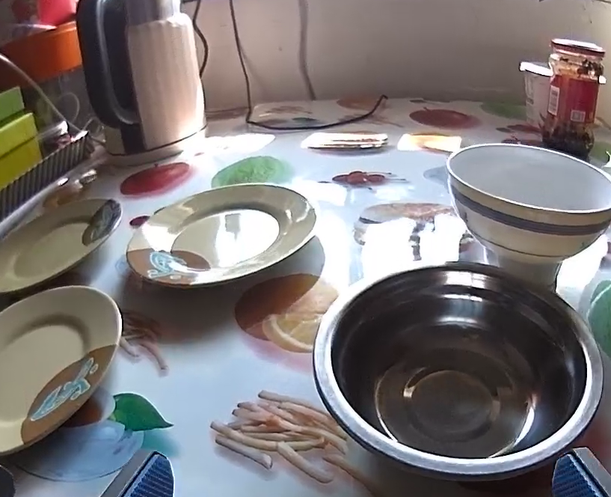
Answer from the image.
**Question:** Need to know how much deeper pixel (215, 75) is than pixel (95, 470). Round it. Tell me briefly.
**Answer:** Pixel (215, 75) is more remote from the camera than pixel (95, 470) by 0.57m.

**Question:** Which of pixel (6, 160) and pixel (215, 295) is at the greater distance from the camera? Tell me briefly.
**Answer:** For pixel (6, 160) versus pixel (215, 295), the deeper object is pixel (6, 160).

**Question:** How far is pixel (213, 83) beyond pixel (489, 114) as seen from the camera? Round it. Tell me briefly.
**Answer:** With pixel (489, 114) set to zero depth, pixel (213, 83) sits at 0.16m.

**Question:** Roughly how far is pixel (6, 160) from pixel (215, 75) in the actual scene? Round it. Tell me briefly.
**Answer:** The Euclidean distance from pixel (6, 160) to pixel (215, 75) measures 0.38m.

